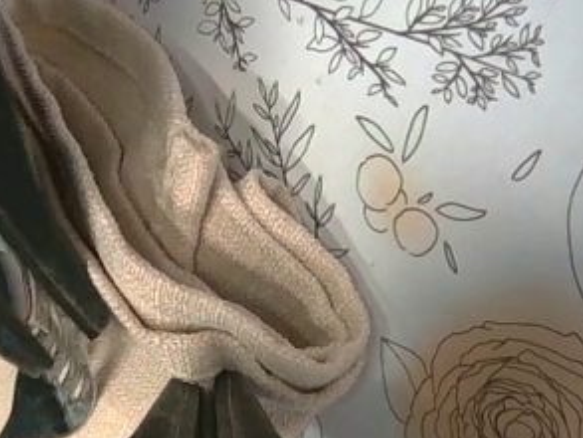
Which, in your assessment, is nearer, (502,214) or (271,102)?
(502,214)

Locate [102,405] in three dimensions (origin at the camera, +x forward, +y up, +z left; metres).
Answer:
(0.164, -0.040, 0.041)

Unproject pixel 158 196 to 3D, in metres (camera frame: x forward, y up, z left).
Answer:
(0.147, 0.004, 0.025)

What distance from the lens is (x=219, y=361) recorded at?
13.8cm

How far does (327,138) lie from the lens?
142mm

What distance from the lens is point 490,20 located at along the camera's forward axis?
0.122 m

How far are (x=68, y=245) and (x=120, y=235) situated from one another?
0.036ft

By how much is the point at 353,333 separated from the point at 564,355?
1.37 inches

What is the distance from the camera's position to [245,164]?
0.154 m

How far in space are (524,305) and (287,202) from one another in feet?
0.154

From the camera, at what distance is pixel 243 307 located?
14.6 centimetres

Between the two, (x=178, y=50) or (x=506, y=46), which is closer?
(x=506, y=46)

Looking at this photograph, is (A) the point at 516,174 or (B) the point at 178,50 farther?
(B) the point at 178,50

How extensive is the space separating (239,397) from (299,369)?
1.4 cm

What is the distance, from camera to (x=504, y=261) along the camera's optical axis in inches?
4.99

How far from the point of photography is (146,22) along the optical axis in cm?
16.3

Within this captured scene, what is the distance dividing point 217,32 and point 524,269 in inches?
2.83

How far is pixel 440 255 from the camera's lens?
5.24 inches

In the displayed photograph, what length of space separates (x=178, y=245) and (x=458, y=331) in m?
0.053

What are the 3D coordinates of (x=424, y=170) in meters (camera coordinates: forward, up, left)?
(0.132, 0.008, -0.022)

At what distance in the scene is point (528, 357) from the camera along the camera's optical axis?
0.416 feet
